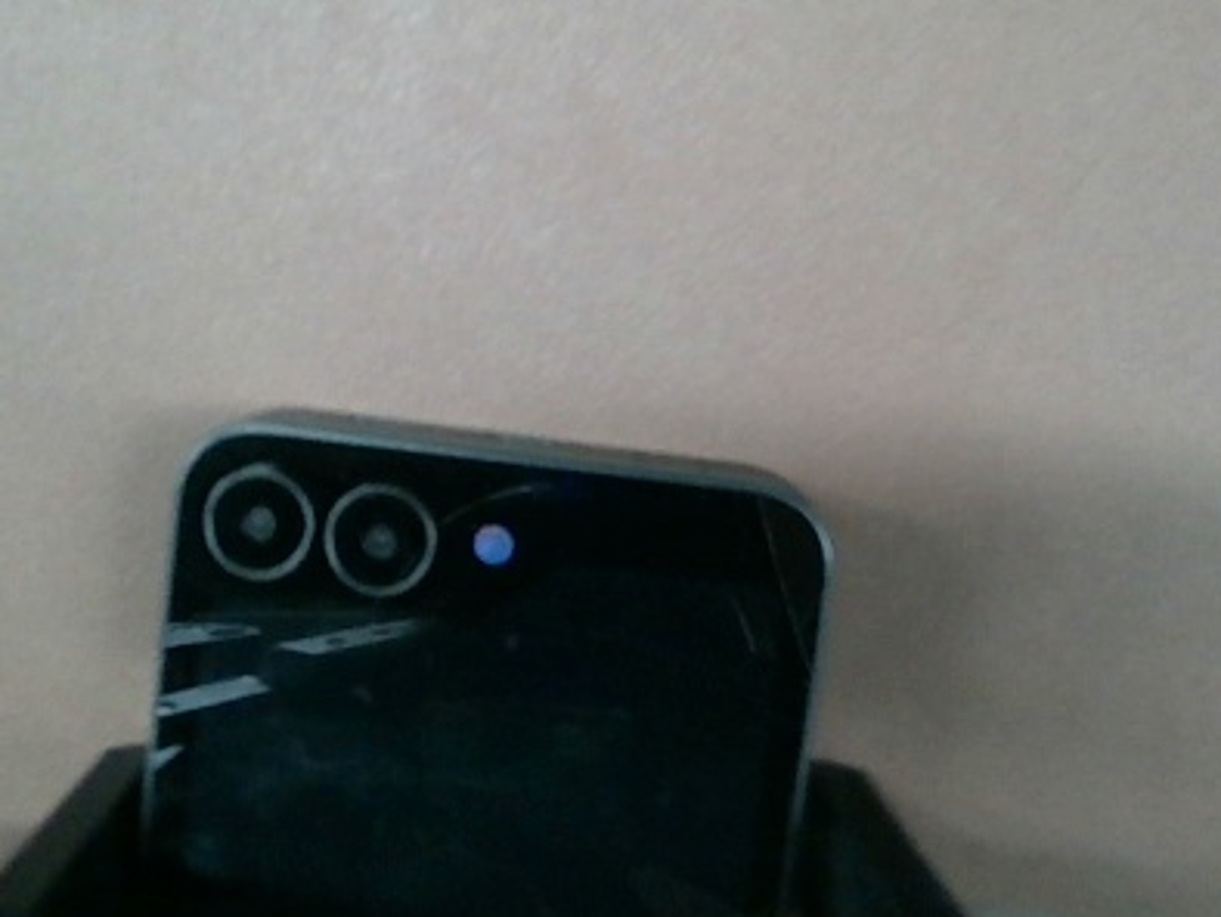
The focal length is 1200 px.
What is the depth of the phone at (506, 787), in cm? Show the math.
Physical size ≈ 7.0 cm
Edge pixels: (152, 744), (795, 823)
Size in pixels = √((795 - 152)² + (823 - 744)²) = 648 px
Distance from the camera = focal length × physical size / size in pixels = 1200 × 7.0 / 648 = 13.0 cm
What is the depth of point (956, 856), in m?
0.143
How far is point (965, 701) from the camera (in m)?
0.142
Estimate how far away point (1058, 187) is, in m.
0.138
